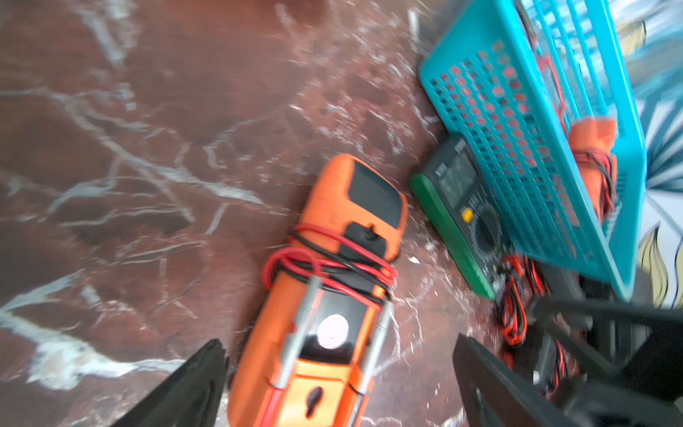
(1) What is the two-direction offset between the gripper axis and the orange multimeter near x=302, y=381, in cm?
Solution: 2.2 centimeters to the left, 5.7 centimeters down.
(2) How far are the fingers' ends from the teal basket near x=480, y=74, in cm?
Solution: Around 23.1 centimeters.
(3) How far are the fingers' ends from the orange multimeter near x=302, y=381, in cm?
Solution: Around 6.5 centimeters.
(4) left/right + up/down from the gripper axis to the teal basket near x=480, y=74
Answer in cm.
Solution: 12.1 centimeters to the right, 9.4 centimeters up.
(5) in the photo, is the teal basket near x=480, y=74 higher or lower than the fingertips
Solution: Higher.
